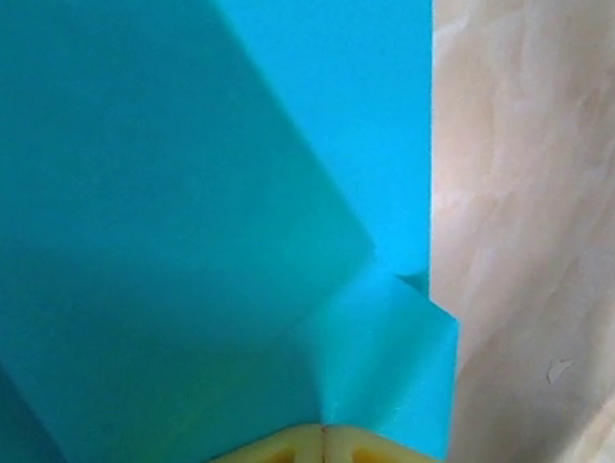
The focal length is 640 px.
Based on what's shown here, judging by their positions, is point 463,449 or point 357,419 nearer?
point 357,419

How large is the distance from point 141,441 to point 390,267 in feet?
0.14

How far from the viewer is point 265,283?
3.05 inches

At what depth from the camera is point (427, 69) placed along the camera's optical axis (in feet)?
0.28

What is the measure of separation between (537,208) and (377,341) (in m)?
0.05

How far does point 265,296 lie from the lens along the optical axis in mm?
78

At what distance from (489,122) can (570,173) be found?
3.8 centimetres

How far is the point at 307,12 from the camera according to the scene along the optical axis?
70mm

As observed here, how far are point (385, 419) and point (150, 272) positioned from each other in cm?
5.2

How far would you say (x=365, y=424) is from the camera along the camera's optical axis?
0.10 metres

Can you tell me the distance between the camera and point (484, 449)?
0.460 feet

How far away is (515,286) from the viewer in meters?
0.13

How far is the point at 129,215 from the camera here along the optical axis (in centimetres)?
6.3

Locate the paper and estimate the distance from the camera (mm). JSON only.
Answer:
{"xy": [133, 155], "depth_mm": 62}

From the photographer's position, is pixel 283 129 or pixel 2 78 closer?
pixel 2 78

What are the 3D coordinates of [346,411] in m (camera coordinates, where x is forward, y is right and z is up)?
(0.095, 0.006, -0.027)

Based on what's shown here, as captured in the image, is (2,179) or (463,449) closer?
(2,179)

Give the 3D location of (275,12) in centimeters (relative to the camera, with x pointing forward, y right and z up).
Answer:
(6.7, -0.3, 2.3)
